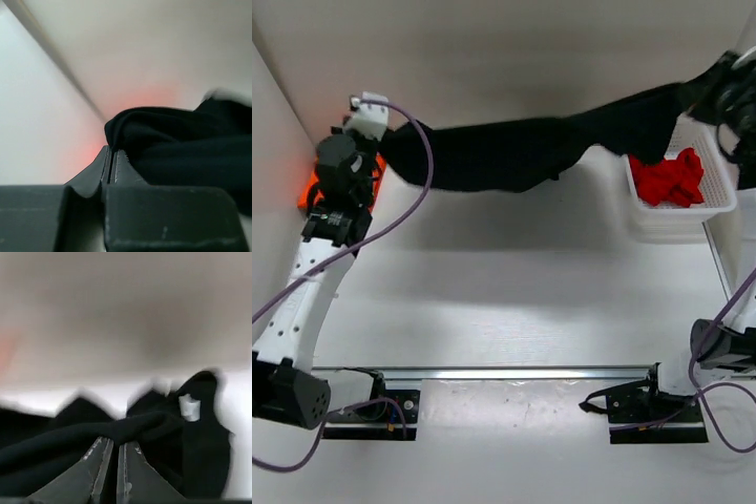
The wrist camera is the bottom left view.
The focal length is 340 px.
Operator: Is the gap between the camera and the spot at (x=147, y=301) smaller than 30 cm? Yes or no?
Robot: No
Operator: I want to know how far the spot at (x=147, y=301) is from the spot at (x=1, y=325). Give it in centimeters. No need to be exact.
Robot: About 29 cm
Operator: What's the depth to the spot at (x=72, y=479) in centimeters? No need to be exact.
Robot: About 9 cm
